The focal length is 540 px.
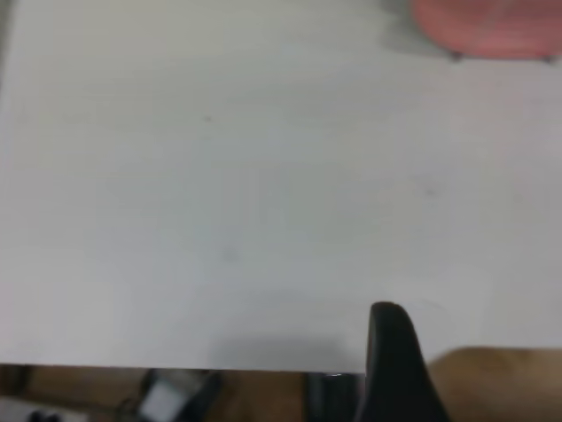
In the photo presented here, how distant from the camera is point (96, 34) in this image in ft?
1.729

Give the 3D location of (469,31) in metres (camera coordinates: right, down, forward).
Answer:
(0.160, -0.153, 0.467)

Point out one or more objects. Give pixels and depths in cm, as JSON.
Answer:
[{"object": "white table", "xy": [219, 202], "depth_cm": 47.9}]

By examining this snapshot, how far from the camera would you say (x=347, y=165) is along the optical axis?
0.474 metres

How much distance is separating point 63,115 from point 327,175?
9.93 inches

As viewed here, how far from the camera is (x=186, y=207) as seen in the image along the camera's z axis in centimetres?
48.1

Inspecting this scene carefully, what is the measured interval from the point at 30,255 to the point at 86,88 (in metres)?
0.162

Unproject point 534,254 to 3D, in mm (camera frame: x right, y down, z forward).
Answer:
(206, 36, 443)

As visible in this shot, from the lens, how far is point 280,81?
0.497 m

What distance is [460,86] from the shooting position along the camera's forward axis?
479mm

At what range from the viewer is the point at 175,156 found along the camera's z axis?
1.615 ft

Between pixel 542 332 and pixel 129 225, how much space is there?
35.4cm

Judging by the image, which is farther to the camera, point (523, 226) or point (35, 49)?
point (35, 49)

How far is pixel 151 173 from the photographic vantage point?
491 millimetres

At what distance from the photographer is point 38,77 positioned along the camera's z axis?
20.59 inches

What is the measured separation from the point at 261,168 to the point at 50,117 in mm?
204
